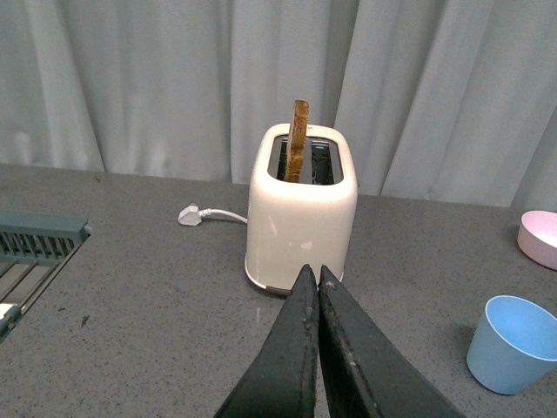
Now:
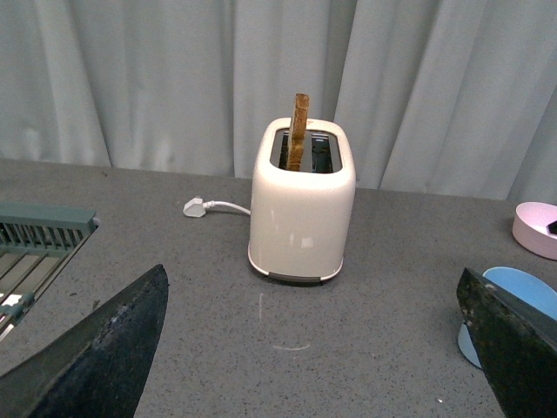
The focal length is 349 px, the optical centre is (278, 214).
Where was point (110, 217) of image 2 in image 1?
[102, 225]
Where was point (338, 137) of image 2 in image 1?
[339, 144]
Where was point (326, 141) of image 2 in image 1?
[327, 148]
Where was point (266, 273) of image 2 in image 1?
[264, 286]
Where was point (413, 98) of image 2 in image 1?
[416, 103]
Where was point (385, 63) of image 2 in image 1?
[387, 66]
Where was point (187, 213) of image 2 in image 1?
[182, 222]
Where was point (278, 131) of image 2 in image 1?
[276, 137]
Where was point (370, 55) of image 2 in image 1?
[372, 58]
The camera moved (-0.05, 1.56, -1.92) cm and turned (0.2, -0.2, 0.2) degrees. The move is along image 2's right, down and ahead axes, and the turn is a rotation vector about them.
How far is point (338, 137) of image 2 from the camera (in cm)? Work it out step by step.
In image 1: (339, 144)
Lens distortion: small
Without the rotation = (339, 144) rotated by (-0.2, 0.2, -0.2) degrees = (340, 145)
Disparity in y = 145 - 137 = 8 px, too small to triangulate
Depth by eye ≈ 50.1 cm
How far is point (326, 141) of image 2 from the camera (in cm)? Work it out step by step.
In image 1: (327, 148)
Lens distortion: small
Without the rotation = (327, 148) rotated by (-0.2, 0.2, -0.2) degrees = (328, 149)
Disparity in y = 149 - 141 = 8 px, too small to triangulate
Depth by eye ≈ 50.8 cm
